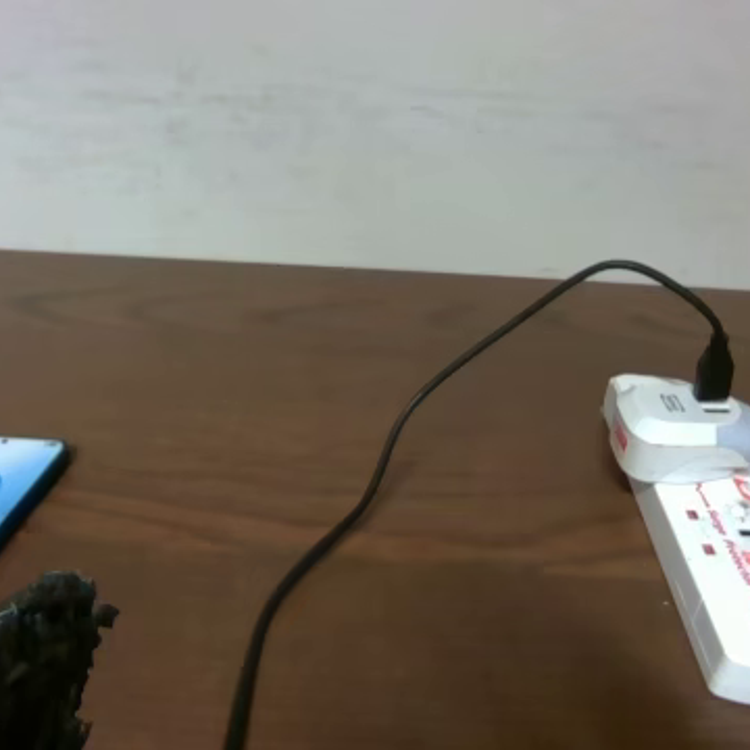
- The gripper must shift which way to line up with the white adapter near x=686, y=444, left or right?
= right
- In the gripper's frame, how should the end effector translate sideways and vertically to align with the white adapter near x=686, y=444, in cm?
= right: 13.2, down: 9.3
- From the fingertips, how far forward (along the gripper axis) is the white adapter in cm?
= 20.6
